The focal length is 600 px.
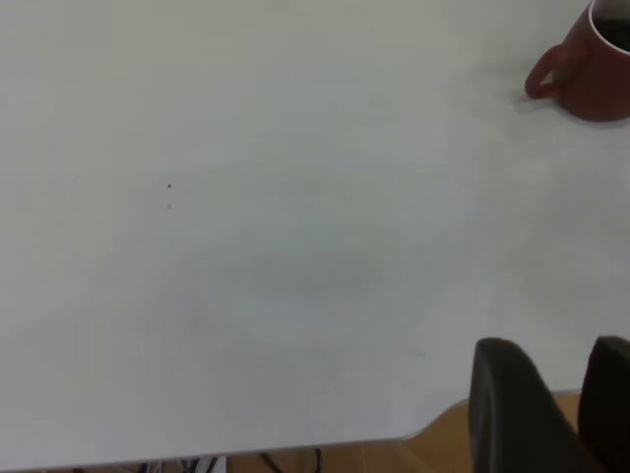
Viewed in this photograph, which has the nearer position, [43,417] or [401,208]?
[43,417]

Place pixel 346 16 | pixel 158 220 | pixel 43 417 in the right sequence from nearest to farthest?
pixel 43 417 → pixel 158 220 → pixel 346 16

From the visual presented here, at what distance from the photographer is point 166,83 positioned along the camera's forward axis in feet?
1.939

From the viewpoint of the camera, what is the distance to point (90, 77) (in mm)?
595

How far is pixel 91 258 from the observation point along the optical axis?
50.9cm

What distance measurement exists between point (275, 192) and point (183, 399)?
192mm

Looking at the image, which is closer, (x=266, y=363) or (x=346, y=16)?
(x=266, y=363)

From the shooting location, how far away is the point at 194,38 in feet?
2.022

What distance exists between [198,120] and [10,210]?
18.2 cm

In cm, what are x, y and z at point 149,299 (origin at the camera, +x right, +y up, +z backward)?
(-14.1, -4.5, -49.3)

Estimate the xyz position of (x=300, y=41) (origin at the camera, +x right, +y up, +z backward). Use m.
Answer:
(-0.021, 0.205, -0.614)

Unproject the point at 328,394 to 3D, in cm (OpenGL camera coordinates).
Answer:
(0.5, -11.5, -45.8)

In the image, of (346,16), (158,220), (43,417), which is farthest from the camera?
(346,16)

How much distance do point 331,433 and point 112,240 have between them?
0.800ft

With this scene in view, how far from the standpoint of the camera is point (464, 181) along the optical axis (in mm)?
539

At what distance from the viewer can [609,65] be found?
0.502m

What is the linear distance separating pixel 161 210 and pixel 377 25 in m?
0.293

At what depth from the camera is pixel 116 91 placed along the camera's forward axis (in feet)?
1.927

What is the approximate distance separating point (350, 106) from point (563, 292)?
25.4 centimetres

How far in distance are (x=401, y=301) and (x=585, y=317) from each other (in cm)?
14.5

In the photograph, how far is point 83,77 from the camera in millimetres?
595

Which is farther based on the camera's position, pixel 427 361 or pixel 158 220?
pixel 158 220

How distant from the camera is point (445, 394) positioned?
0.458 metres
